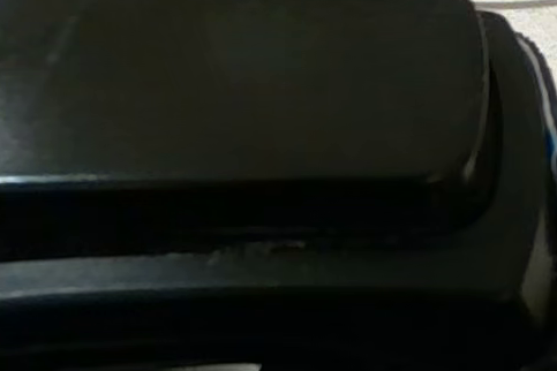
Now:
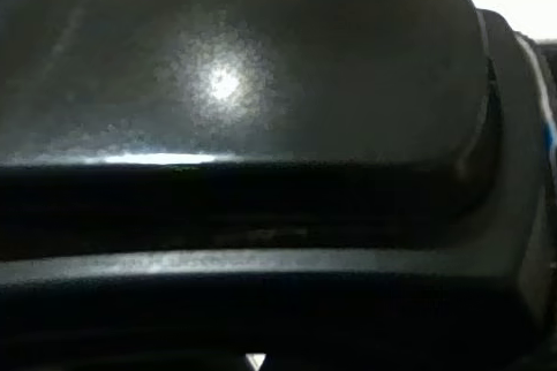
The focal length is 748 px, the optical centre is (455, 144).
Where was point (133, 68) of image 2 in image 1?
on the gripper
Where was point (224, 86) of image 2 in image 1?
moved
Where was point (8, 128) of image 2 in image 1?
on the gripper
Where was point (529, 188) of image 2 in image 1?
on the gripper
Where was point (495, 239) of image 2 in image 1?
on the gripper
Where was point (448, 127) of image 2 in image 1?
on the gripper
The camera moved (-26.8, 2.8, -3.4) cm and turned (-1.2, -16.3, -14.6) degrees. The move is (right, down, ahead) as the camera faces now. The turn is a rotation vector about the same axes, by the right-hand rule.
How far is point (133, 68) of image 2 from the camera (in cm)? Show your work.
In image 1: it moves with the camera, so can't triangulate
Estimated depth ~ 6.2 cm
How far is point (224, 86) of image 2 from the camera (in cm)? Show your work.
In image 1: it moved, so can't triangulate
Estimated depth ~ 6.2 cm
